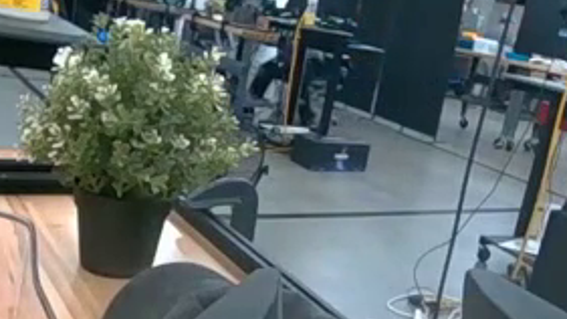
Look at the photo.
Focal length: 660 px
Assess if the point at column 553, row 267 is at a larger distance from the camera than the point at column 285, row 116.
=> no
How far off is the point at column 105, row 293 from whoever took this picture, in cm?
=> It's about 55.7 cm away.
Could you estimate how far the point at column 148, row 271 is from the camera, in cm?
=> Estimated at 52.6 cm.
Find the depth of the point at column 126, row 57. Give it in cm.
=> About 52.4 cm.
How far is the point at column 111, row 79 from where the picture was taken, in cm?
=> Depth: 51.4 cm.
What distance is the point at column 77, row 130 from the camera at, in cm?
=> It's roughly 50.7 cm from the lens.
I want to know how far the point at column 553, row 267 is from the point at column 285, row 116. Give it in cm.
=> They're about 287.6 cm apart.
